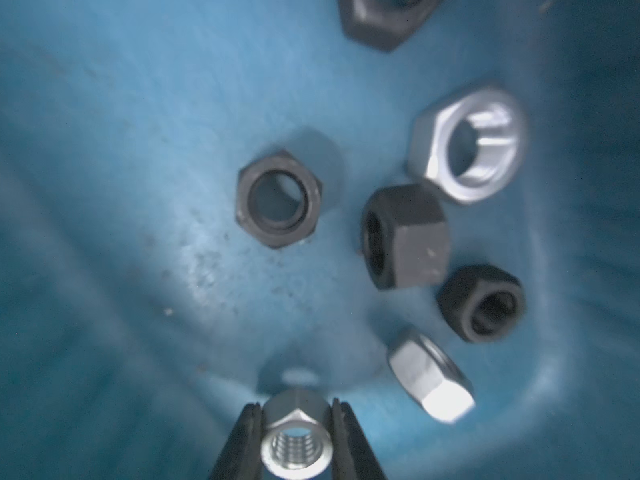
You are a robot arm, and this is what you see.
What's the depth to the held silvery nut @ column 295, row 440? A rough figure will do. Looking through the camera, the held silvery nut @ column 295, row 440 is about 90 millimeters away.
What is the distance between the surface at column 419, row 261 and the held silvery nut @ column 295, row 440, measured point to point? A rough figure will do. The straight-line distance between the surface at column 419, row 261 and the held silvery nut @ column 295, row 440 is 71 millimeters.
Let me know the depth of the surface at column 219, row 203. A rough figure will do. Measured from the camera, the surface at column 219, row 203 is 78 millimeters away.
